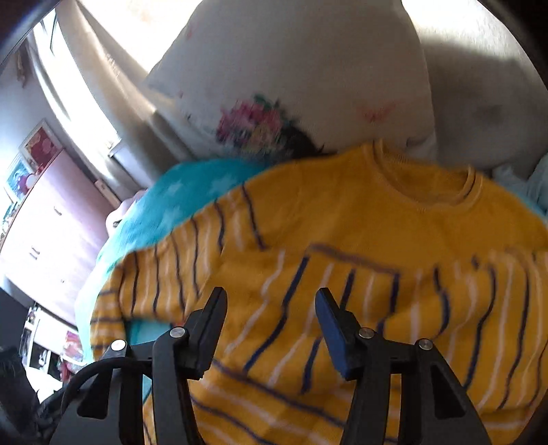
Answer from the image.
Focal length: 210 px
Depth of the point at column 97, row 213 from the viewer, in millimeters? 1252 mm
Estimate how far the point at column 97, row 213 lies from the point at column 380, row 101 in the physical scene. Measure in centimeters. 186 cm
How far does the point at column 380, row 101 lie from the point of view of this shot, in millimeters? 129 mm
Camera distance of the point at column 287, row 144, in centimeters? 20 cm
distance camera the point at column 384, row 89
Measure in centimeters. 12 cm
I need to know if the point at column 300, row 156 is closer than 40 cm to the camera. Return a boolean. True
